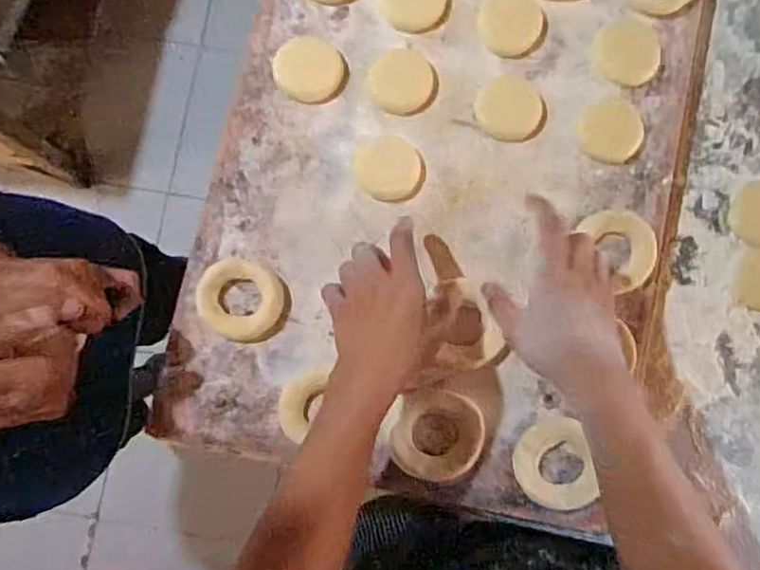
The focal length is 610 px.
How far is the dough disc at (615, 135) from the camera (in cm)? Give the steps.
Edge pixels: (577, 131), (644, 131)
Real size ≈ 6.4 cm
Size in pixels = 644 - 577 = 67 px
Depth = focal length * real size / size in pixels = 610 * 6.4 / 67 = 58.3 cm
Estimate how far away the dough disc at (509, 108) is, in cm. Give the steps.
Edge pixels: (473, 108), (545, 108)
Real size ≈ 6.8 cm
Size in pixels = 545 - 473 = 72 px
Depth = focal length * real size / size in pixels = 610 * 6.8 / 72 = 57.6 cm
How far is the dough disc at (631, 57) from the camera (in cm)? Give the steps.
Edge pixels: (593, 53), (662, 53)
Real size ≈ 6.6 cm
Size in pixels = 662 - 593 = 69 px
Depth = focal length * real size / size in pixels = 610 * 6.6 / 69 = 58.3 cm
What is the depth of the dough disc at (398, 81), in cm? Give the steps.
Edge pixels: (367, 81), (437, 81)
Real size ≈ 6.6 cm
Size in pixels = 437 - 367 = 70 px
Depth = focal length * real size / size in pixels = 610 * 6.6 / 70 = 57.5 cm
